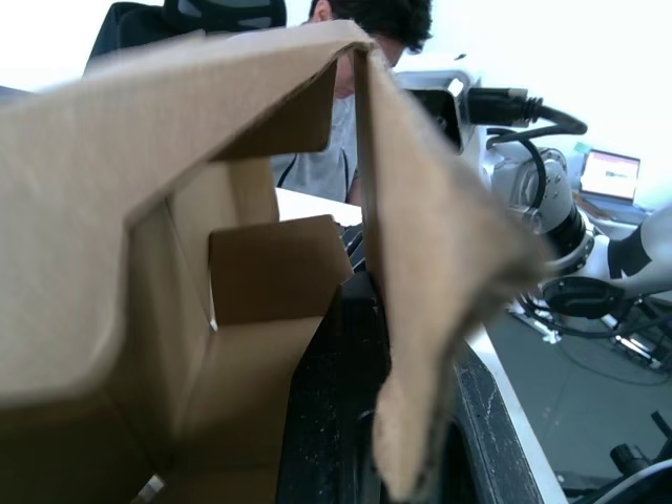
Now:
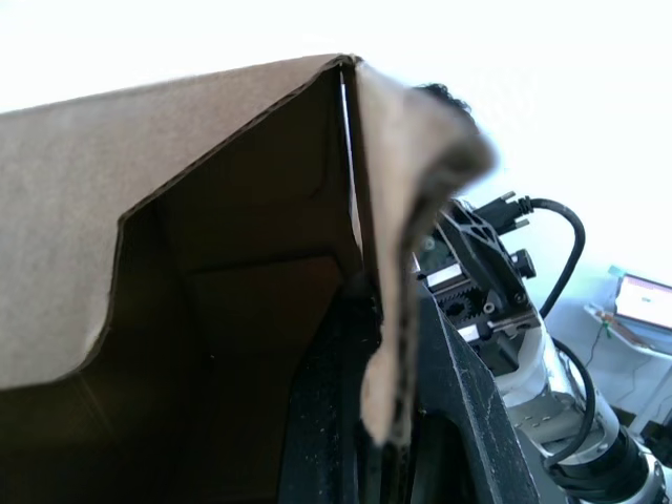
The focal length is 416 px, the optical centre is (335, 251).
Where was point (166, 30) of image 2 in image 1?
out of view
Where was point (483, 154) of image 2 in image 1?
moved
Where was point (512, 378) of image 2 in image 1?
hidden
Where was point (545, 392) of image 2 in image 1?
hidden
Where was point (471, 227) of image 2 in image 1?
moved
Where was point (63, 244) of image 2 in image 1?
on the gripper
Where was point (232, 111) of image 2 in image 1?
on the gripper
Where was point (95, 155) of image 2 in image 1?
on the gripper
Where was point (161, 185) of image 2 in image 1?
on the gripper
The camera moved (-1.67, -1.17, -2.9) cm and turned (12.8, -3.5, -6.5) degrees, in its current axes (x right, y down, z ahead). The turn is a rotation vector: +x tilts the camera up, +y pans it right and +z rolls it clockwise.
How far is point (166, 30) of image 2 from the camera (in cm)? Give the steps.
In image 1: out of view, so can't triangulate
Depth by eye ~ 81.7 cm
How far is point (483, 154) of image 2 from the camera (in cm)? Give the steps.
In image 1: it moved, so can't triangulate
Depth by eye ~ 6.1 cm
